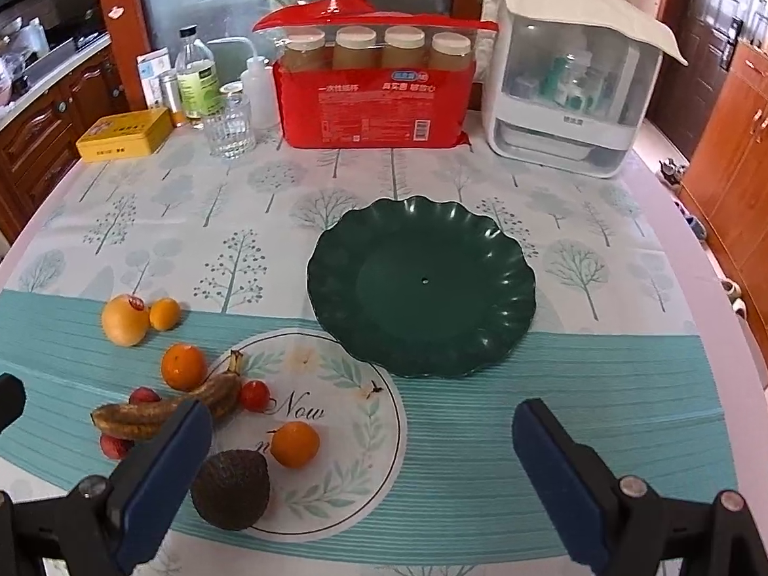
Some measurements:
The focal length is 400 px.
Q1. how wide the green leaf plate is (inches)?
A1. approx. 9.5 in

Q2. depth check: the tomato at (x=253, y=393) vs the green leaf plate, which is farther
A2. the green leaf plate

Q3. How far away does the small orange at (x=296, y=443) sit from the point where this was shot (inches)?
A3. approx. 11.6 in

